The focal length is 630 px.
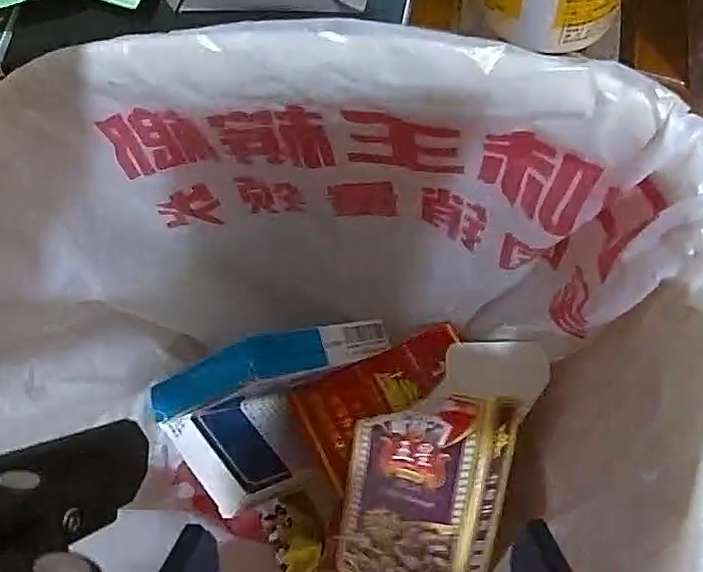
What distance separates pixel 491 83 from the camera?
5.61 inches

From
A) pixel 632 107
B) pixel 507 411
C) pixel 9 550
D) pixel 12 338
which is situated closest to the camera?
pixel 9 550

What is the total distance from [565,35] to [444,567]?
19.0 cm

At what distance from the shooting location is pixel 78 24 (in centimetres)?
19.6

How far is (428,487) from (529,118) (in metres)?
0.137

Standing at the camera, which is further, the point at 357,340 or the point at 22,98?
the point at 357,340

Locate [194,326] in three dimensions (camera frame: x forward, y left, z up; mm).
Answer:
(257, 66, -16)

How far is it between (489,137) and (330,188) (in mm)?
65

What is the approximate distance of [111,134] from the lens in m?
0.185

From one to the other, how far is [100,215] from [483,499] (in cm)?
16.6

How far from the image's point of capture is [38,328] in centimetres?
18.5

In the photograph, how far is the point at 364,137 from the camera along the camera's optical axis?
178 mm

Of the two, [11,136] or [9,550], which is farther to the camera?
[11,136]

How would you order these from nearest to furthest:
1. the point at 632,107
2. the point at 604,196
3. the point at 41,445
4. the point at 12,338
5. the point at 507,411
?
the point at 41,445, the point at 632,107, the point at 604,196, the point at 12,338, the point at 507,411

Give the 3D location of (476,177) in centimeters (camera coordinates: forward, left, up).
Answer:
(18.3, -3.7, 3.3)

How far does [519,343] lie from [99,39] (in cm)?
18.7

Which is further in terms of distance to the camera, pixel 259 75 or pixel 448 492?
pixel 448 492

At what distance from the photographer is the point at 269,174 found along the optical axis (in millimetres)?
207

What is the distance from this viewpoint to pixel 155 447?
0.875ft

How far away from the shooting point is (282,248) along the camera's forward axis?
24.8cm

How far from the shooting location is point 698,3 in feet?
0.554

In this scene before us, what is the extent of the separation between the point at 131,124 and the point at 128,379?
0.103 metres

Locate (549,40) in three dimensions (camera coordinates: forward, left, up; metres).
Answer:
(0.175, -0.059, 0.076)
